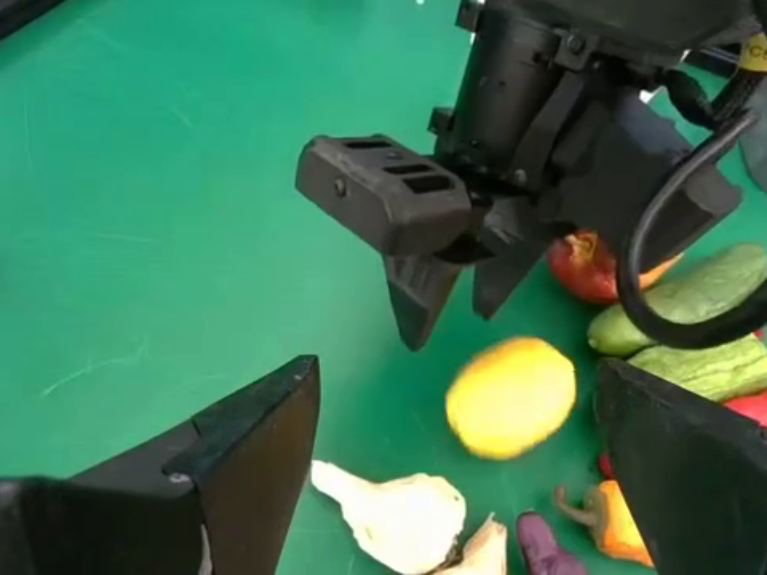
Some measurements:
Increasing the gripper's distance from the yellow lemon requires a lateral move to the left.
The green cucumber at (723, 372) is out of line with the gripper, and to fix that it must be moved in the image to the left.
